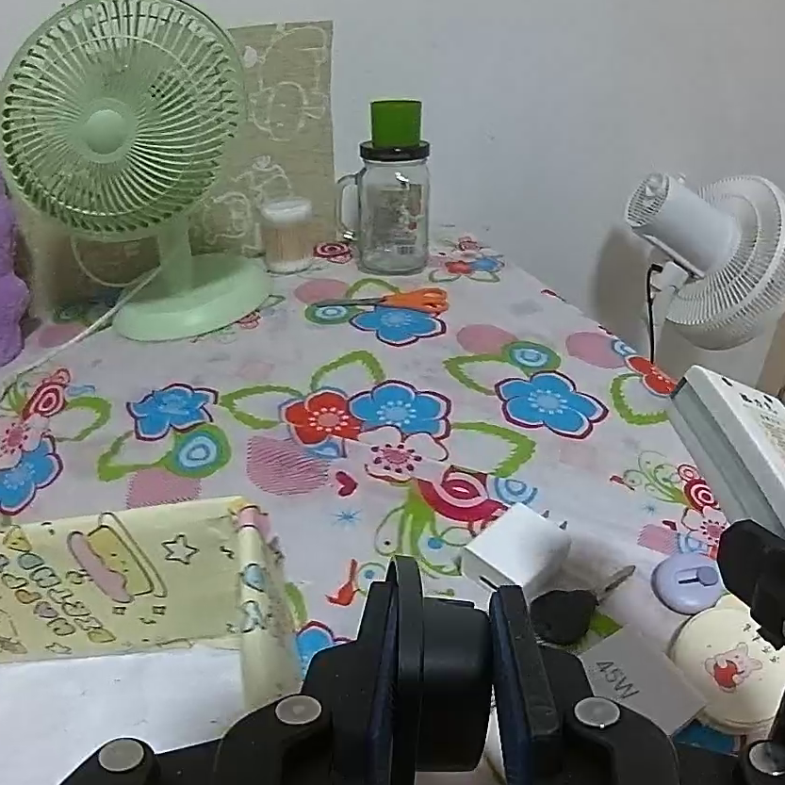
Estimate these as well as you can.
Cutting the print down the middle and keeping only the left piece, would you still have most of the round lilac disc?
Options: no | yes
no

Pulling the black car key near (570, 613) toward the side edge of the photo it's farthest from: right or left?
Options: right | left
left

If things can only be pushed leftward in the camera's view, which of the black car key near (570, 613) or the round lilac disc should be pushed to widen the gap between them?
Options: the black car key | the round lilac disc
the black car key

Seen from the camera, which direction should I sweep my arm to get from the white floor fan near (726, 253) over to the white charger cube near (518, 551): right or left?
Options: left | right
left

